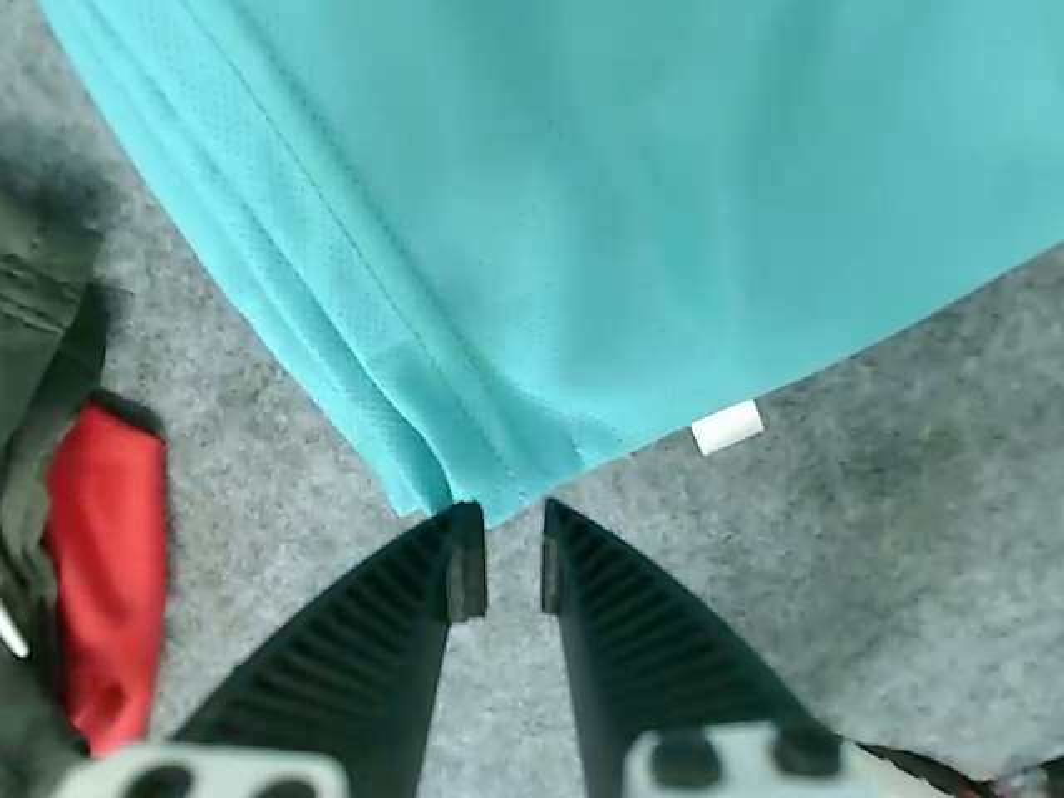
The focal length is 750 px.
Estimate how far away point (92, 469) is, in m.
0.14
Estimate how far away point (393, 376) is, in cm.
14.4
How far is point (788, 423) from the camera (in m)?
0.16
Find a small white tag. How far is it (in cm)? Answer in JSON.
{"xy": [729, 426], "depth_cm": 15.7}
